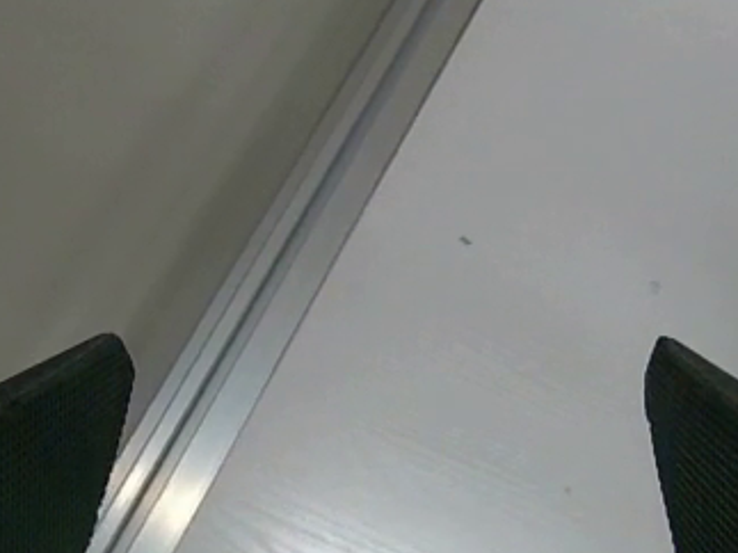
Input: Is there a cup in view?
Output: No, there isn't.
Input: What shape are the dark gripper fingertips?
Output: They taper to rounded tips.
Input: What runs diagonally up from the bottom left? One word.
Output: Rail
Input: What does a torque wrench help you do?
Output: It helps you tighten a bolt to a set torque.
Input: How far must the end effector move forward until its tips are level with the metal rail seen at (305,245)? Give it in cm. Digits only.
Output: 22.5
